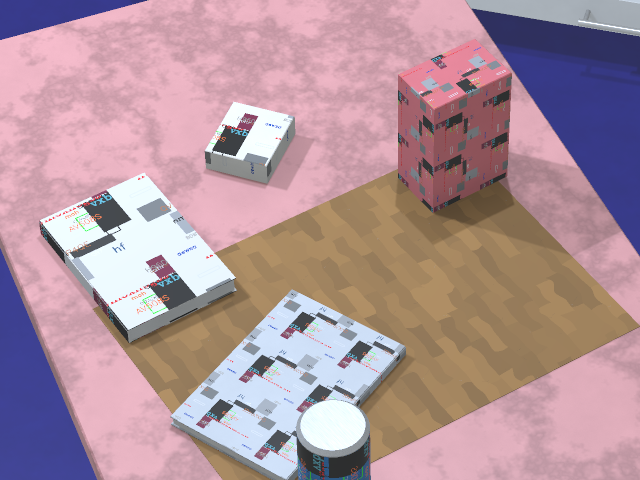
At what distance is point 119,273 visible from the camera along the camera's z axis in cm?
239.2

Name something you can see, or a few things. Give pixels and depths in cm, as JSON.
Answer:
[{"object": "box", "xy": [453, 125], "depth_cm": 239.6}]

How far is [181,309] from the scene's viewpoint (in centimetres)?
237.0

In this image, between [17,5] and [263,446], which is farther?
[17,5]

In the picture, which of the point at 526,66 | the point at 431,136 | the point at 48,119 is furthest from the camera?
the point at 526,66

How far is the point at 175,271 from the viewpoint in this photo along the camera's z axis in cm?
239.2

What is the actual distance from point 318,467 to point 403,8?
0.754 metres

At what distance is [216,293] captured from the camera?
7.826 feet

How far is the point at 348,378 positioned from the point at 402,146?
289mm

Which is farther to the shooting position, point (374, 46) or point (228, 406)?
point (374, 46)

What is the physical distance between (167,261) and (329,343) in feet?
0.642

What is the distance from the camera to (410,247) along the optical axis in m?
2.435

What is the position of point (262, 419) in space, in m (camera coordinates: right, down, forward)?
(-0.055, 0.171, 2.265)

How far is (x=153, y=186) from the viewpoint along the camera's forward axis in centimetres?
247.8

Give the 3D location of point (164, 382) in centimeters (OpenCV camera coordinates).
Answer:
(-15.1, 13.9, 231.6)

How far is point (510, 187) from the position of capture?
98.15 inches

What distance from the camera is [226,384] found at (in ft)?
7.534

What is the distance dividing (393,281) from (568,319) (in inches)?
7.13
